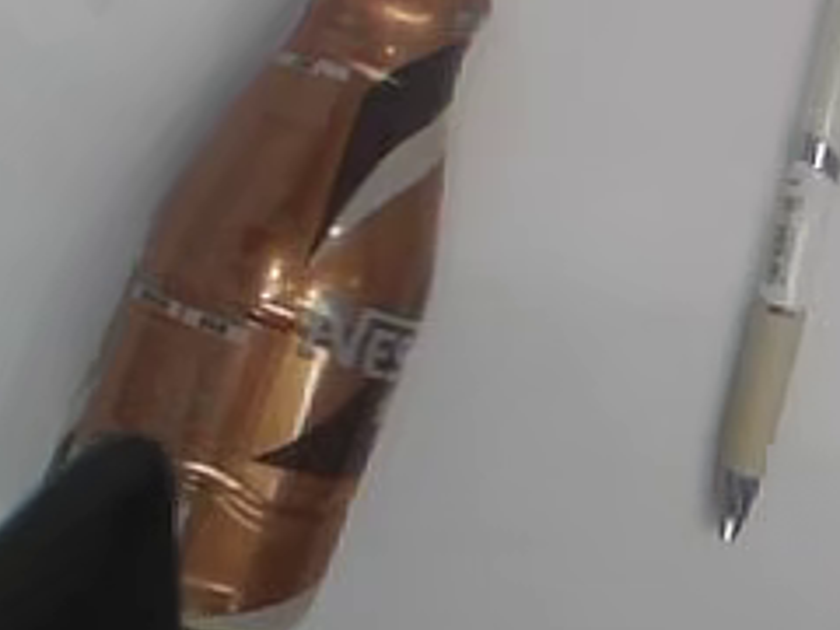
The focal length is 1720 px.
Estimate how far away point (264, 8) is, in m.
0.374
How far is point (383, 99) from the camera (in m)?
0.333
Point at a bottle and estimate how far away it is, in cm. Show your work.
Position in the image: (274, 306)
Opposite edges: (182, 175), (429, 274)
Size in the image = √((429 - 182)² + (274 - 175)²) = 266 px
True size ≈ 5.2 cm
Depth = focal length × true size / size in the image = 1720 × 5.2 / 266 = 33.6 cm
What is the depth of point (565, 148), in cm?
39.0
